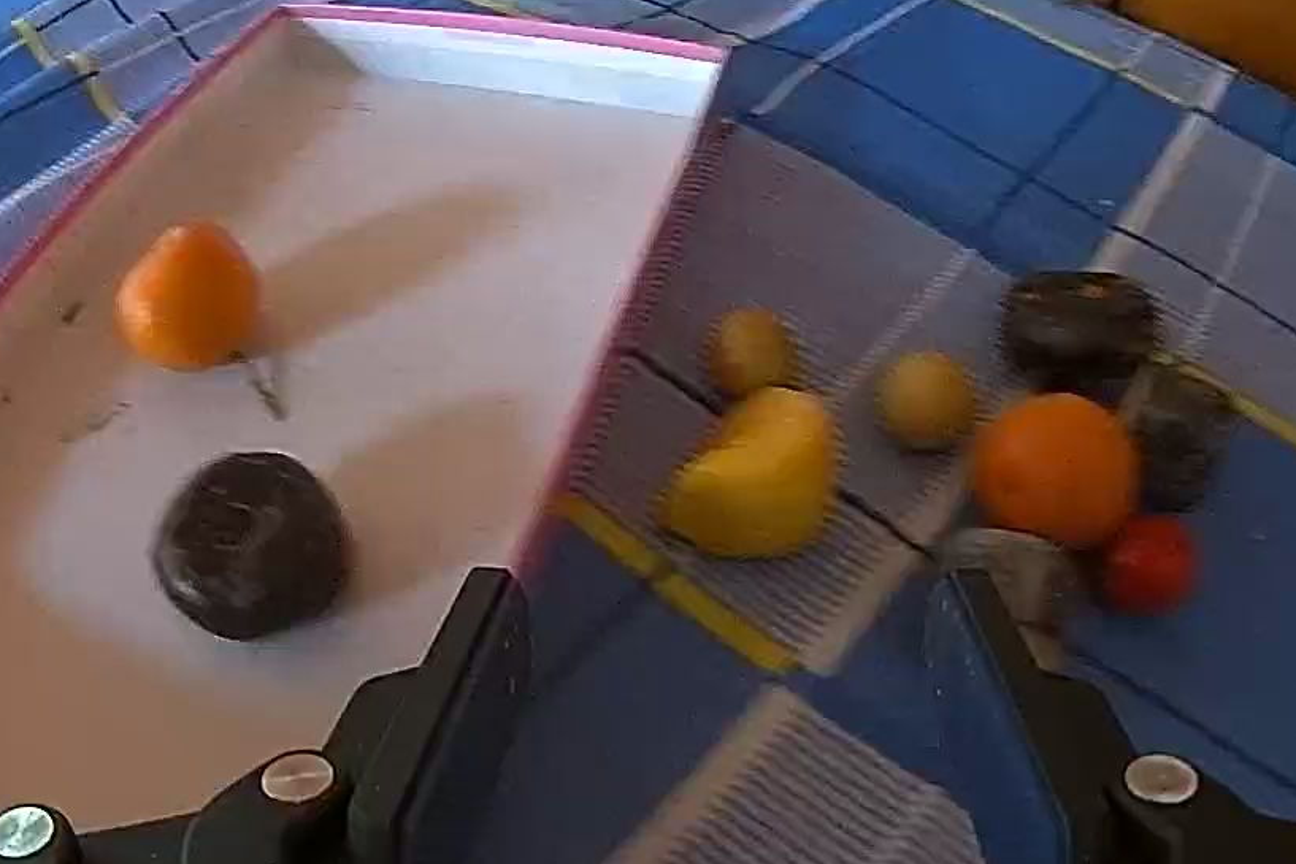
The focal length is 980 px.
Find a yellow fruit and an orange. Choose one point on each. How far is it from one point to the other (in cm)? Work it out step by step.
Yellow fruit: at (760, 492), depth ≈ 21.8 cm
Orange: at (1050, 470), depth ≈ 22.3 cm
Difference across the image ≈ 7.0 cm
Depth difference = 22.3 − 21.8 = 0.5 cm
Distance = √(difference across the image² + depth difference²) = √(7.0² + 0.5²) = 7.0 cm
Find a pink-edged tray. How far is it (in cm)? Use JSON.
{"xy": [451, 198], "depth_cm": 31.3}
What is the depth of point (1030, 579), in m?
0.20
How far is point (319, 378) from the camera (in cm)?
25.7
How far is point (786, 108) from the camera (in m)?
0.36
